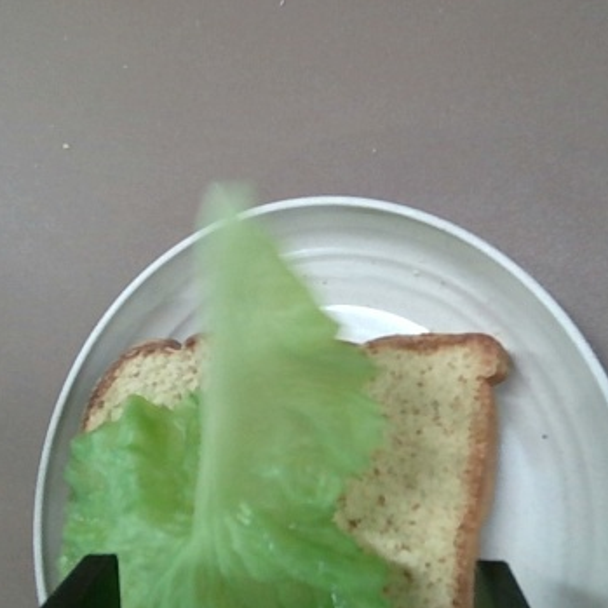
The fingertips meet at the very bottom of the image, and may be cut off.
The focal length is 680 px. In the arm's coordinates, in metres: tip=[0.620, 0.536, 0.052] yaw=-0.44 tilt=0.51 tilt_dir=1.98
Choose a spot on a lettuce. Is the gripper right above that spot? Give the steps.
Lettuce: pixel (255, 607)
Going straight down, the gripper lands at: (320, 575)
Error right in the image ≈ -0.015 m
Error up in the image ≈ -0.007 m
Image right, in the arm's axes = (cos(yaw), sin(yaw)) = (cos(-0.44), sin(-0.44)) = (0.905, -0.426)
Image up, in the arm's axes = (-sin(yaw), cos(yaw)) = (0.426, 0.905)
Move = error right * image right + error up * image up = -0.015 * (0.905, -0.426) + (-0.007) * (0.426, 0.905) = (-0.017, 0.000) m
Target = tip + move = (0.620, 0.536) + (-0.017, 0.000) = (0.603, 0.536) m
Length of the move = sqrt((-0.017)^2 + 0.000^2) = 0.017 m
Lined up (within 0.02 m)? 0.017 < 0.02, so yes
